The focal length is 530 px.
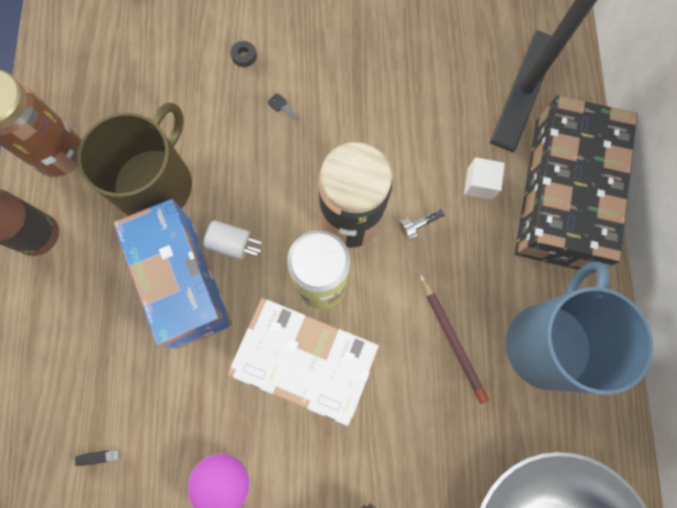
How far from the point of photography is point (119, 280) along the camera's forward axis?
1.894ft

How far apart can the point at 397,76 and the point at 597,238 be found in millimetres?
293

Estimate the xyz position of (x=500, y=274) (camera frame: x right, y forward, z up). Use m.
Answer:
(0.178, 0.585, -0.022)

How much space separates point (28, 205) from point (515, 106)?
540mm

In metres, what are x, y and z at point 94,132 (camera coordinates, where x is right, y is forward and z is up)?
(-0.241, 0.524, 0.120)

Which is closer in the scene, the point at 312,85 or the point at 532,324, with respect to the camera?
the point at 532,324

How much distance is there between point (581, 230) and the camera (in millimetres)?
533

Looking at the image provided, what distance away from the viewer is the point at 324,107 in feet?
2.054

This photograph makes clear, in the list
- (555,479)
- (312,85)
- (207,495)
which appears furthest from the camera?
(312,85)

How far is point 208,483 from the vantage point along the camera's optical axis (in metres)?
0.482

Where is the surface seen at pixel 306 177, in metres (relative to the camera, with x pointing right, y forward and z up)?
(-0.037, 0.606, 0.087)

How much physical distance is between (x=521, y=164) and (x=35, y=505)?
62.4 cm

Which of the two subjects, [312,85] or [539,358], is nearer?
[539,358]

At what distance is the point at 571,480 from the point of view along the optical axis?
0.528 m

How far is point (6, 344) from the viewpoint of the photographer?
1.840 ft

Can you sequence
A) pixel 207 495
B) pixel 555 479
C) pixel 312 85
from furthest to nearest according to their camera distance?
pixel 312 85 > pixel 555 479 > pixel 207 495

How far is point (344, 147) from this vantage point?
465mm

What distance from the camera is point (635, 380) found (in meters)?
0.450

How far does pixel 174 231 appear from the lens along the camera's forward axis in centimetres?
51.3

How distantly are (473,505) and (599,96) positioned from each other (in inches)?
19.08

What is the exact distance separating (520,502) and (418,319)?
0.204 m

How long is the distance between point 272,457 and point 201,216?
26.8 cm
